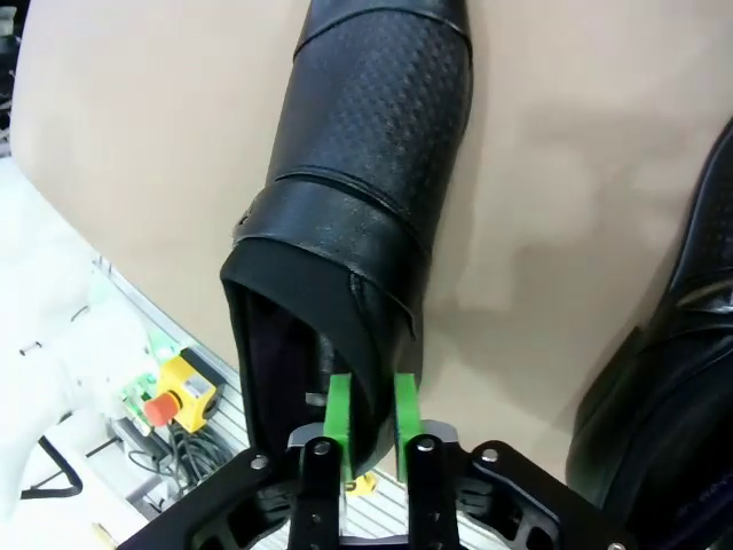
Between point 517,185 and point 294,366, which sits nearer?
point 294,366

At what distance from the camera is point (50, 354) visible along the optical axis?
43.3 centimetres

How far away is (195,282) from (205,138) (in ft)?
0.343

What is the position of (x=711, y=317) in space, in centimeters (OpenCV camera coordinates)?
(11.2, 1.2, 10.1)

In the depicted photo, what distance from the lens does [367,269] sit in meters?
0.120

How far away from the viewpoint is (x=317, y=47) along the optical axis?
0.148 metres

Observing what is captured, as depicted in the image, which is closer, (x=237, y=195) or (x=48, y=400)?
(x=237, y=195)

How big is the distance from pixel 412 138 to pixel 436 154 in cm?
1.1

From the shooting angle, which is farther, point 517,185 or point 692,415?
point 517,185

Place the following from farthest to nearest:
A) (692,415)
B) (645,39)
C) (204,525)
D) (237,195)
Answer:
(237,195), (645,39), (692,415), (204,525)

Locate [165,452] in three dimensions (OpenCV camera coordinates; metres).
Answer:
(-0.346, 0.292, 0.618)

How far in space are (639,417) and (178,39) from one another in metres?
0.325

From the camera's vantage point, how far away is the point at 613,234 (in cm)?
16.5

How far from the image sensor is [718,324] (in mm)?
98

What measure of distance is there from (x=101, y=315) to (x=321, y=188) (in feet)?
1.818

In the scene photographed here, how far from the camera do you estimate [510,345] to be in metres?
0.203

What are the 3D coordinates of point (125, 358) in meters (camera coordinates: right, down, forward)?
(-0.336, 0.105, 0.507)

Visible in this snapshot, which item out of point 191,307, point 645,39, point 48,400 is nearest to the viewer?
point 645,39

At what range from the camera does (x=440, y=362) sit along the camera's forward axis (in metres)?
0.223

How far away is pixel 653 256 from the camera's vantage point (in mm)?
159

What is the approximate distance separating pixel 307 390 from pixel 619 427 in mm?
121

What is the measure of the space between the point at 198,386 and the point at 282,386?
0.399 metres

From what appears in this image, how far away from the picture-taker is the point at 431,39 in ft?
0.454
